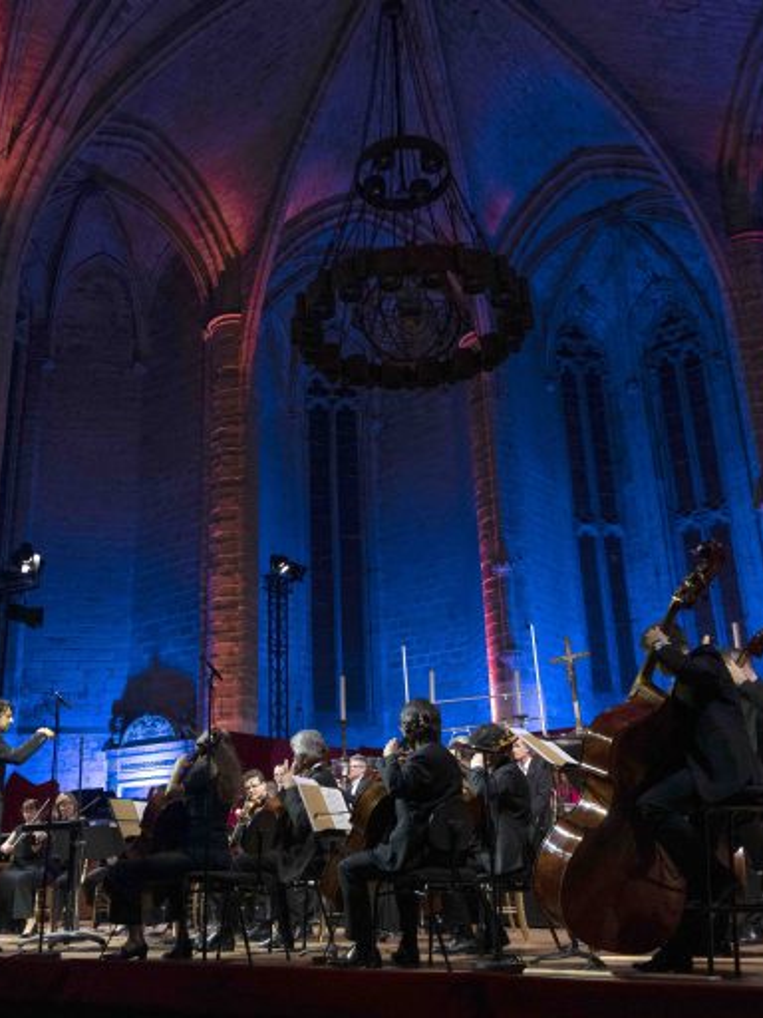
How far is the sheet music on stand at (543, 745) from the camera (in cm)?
493.8
